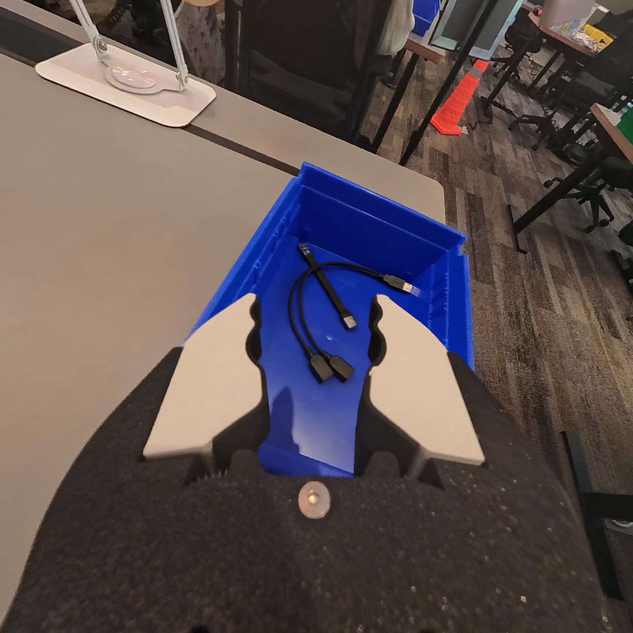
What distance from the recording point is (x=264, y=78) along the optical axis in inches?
40.43

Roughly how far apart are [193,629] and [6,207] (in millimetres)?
437

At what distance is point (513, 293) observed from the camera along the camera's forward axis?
168.3cm

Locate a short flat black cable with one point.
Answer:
(328,291)

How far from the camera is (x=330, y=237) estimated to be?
1.194ft

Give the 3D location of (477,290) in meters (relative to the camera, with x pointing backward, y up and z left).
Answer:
(-1.606, 0.158, -0.976)

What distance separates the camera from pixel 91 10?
77.98 inches

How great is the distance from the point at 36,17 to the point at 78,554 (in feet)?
2.768

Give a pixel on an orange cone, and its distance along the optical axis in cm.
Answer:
(455, 103), 250.9 cm

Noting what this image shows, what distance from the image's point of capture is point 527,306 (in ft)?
5.420

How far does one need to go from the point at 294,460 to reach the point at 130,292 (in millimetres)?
238

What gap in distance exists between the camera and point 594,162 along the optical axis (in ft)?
5.307

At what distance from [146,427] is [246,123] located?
0.577m

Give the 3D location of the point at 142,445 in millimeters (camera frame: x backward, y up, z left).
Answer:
(-61, -30, 40)

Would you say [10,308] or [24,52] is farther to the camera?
[24,52]

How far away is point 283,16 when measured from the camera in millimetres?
852

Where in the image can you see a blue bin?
[346,212]

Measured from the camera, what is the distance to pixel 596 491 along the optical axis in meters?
1.158

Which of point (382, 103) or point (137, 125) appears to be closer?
point (137, 125)

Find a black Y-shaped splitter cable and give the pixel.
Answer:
(297, 294)

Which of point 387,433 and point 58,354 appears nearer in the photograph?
point 387,433
